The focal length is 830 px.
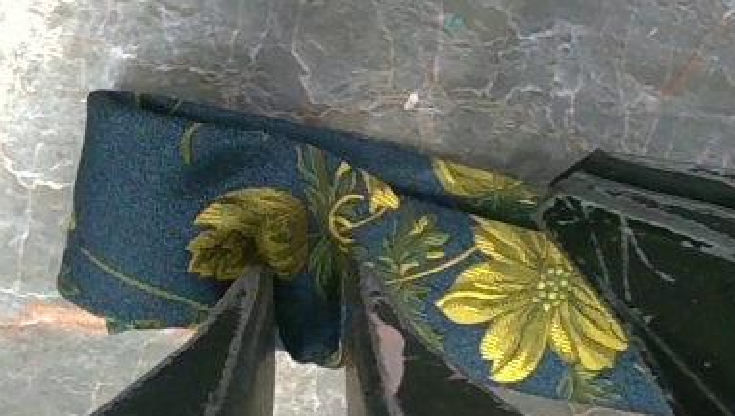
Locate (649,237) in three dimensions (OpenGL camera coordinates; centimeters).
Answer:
(4.6, -0.5, -13.9)

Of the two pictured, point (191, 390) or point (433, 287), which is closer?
point (191, 390)

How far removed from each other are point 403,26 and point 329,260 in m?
0.056

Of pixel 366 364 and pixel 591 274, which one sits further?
pixel 591 274

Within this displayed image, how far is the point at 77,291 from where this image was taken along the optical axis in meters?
0.152

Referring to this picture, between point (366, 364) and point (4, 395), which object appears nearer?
point (366, 364)

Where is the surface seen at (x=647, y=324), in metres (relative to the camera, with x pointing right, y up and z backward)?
(0.048, -0.020, -0.147)

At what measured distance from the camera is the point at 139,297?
0.487 ft

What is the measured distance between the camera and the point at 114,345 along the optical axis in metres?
0.180

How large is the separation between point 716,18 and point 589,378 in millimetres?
87

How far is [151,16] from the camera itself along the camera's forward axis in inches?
6.49

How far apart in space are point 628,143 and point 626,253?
0.059m

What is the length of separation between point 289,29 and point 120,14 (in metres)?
0.035

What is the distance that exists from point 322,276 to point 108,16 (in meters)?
0.068

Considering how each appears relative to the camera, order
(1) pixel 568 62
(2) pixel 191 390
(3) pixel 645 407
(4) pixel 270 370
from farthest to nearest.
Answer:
1. (3) pixel 645 407
2. (1) pixel 568 62
3. (4) pixel 270 370
4. (2) pixel 191 390

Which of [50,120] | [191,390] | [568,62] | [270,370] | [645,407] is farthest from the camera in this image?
[645,407]

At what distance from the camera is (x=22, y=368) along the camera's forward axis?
17.7cm

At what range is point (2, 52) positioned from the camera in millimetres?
160

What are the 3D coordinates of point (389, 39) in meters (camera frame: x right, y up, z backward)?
(0.004, 0.036, -0.177)

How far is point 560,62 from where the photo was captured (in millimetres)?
187

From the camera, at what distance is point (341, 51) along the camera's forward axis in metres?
0.175

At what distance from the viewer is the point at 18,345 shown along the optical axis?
0.175m
